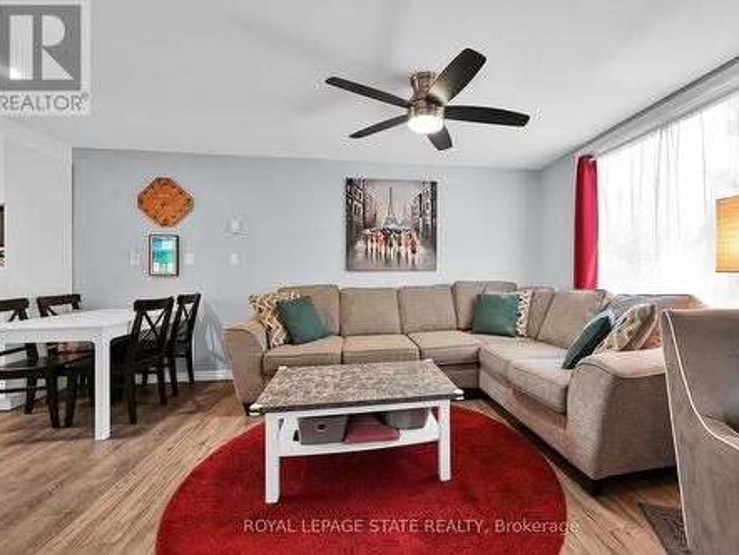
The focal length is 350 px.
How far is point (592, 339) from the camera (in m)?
1.96
